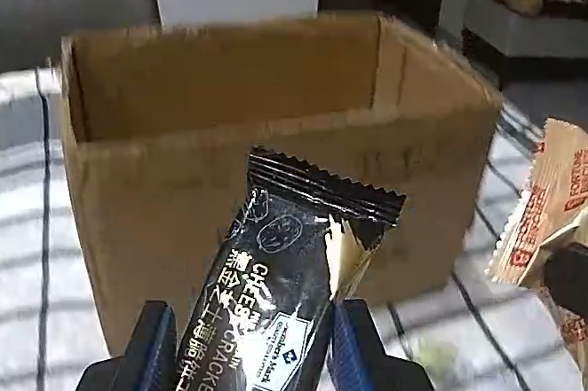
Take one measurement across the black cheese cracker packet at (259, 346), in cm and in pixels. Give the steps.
Actual size ≈ 3.1 cm
Edges: (189, 320), (321, 370)
Size in pixels = sqrt((321 - 189)^2 + (370 - 320)^2) = 141 px
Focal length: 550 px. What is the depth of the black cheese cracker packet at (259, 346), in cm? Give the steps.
Depth = focal length * actual size / size in pixels = 550 * 3.1 / 141 = 12.1 cm
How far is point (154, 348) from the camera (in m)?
0.098
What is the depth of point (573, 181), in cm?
13.9
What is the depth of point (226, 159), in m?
0.243
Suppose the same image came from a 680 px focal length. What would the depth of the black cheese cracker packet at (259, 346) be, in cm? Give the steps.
Depth = focal length * actual size / size in pixels = 680 * 3.1 / 141 = 15.0 cm
